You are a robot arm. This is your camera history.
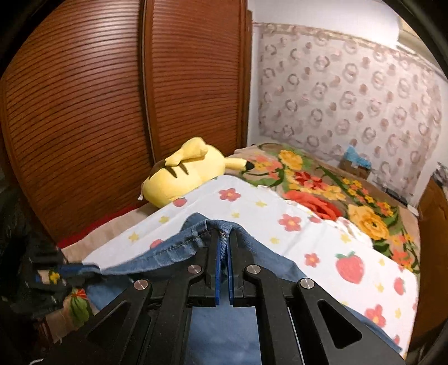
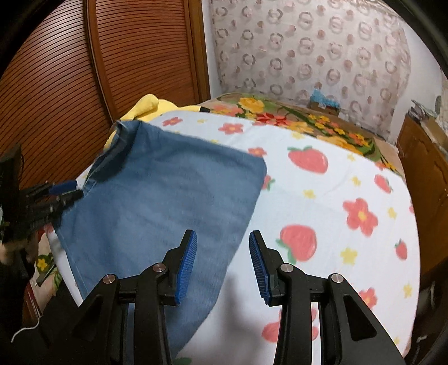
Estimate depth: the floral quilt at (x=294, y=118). 88.3 cm.
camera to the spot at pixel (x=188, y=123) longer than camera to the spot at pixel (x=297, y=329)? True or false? True.
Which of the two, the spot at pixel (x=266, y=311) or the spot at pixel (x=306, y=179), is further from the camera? The spot at pixel (x=306, y=179).
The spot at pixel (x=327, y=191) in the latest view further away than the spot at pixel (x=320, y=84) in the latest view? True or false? False.
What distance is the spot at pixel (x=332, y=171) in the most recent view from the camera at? 24.5 cm.
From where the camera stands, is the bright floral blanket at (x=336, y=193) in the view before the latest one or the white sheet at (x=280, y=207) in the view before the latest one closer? The white sheet.
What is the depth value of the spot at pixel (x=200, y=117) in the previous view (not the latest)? 97.0 cm.
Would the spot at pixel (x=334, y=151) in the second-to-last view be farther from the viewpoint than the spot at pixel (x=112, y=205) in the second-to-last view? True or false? True.
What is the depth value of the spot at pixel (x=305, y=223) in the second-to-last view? 30.6 cm.
